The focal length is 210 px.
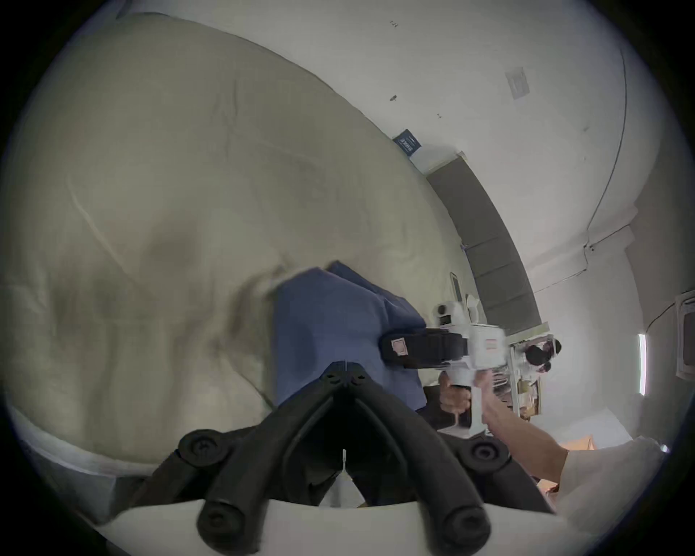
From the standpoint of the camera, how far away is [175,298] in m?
0.110

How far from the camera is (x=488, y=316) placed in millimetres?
836

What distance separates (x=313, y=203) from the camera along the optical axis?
10.26 inches

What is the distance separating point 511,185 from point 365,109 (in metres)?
1.576

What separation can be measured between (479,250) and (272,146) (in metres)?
1.044

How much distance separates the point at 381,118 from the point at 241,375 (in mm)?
1278

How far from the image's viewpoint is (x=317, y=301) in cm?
19.8

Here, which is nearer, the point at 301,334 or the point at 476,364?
the point at 301,334

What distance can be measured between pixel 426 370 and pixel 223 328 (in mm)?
360

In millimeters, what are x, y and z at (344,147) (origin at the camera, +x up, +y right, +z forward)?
(307, -10, 415)

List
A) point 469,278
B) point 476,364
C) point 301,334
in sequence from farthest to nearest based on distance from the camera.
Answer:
point 469,278 → point 476,364 → point 301,334

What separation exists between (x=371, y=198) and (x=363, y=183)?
38mm

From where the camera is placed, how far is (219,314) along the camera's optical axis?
0.439 ft

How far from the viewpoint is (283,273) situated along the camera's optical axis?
191mm

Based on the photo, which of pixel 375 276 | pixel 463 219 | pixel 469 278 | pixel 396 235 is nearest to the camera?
pixel 375 276

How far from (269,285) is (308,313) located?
0.043 metres

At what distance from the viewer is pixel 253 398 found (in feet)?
0.423

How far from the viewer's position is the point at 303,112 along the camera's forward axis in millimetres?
347

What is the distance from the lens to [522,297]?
0.740 metres

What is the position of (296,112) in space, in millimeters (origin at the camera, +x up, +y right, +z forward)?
(345, -106, 325)

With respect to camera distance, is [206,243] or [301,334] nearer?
[206,243]

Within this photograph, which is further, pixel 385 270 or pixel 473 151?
pixel 473 151

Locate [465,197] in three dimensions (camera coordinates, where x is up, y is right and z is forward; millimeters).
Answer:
(477, 688, 1023)
